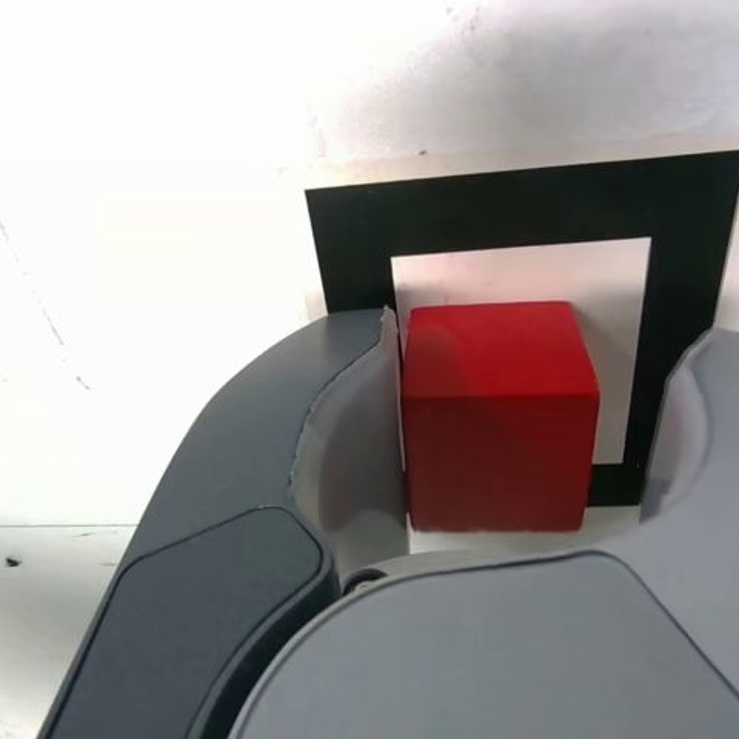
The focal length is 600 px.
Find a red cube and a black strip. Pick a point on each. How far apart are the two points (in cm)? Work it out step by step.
Red cube: at (501, 384), depth ≈ 12.2 cm
Black strip: at (678, 200), depth ≈ 13.5 cm
Difference across the image ≈ 5.9 cm
Depth difference = 13.5 - 12.2 = 1.3 cm
Total distance = √(difference across the image² + depth difference²) = √(5.9² + 1.3²) = 6.0 cm
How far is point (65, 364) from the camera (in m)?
0.173
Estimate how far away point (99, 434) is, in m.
0.188
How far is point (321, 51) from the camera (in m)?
0.124
